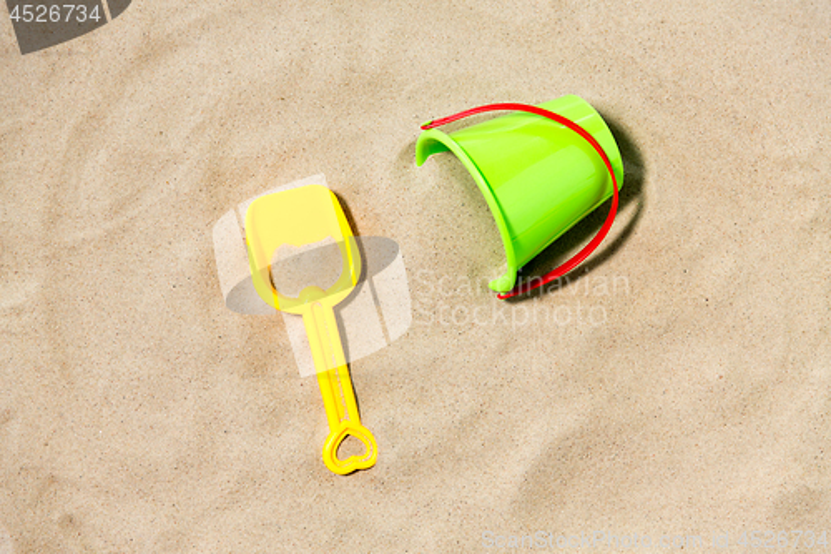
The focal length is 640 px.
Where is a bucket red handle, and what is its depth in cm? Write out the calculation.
Location: (594, 145)
Edges: (511, 103), (582, 262)
Apparent span = sqrt((582 - 511)**2 + (262 - 103)**2) = 174 px
Physical span ~ 12.4 cm
Depth = focal length * physical span / apparent span = 640 * 12.4 / 174 = 45.6 cm
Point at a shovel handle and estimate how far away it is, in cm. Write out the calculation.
Location: (336, 393)
Edges: (316, 303), (354, 469)
Apparent span = sqrt((354 - 316)**2 + (469 - 303)**2) = 170 px
Physical span ~ 12.7 cm
Depth = focal length * physical span / apparent span = 640 * 12.7 / 170 = 47.8 cm
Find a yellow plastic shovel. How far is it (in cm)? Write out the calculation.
Location: (313, 301)
Edges: (286, 192), (356, 468)
Apparent span = sqrt((356 - 286)**2 + (468 - 192)**2) = 285 px
Physical span ~ 21.4 cm
Depth = focal length * physical span / apparent span = 640 * 21.4 / 285 = 48.1 cm
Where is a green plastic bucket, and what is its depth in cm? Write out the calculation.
Location: (532, 173)
Edges: (419, 165), (622, 165)
Apparent span = 622 - 419 = 203 px
Physical span ~ 13.8 cm
Depth = focal length * physical span / apparent span = 640 * 13.8 / 203 = 43.5 cm
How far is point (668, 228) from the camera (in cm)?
48.9
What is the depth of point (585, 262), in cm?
49.0
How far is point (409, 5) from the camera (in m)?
0.49
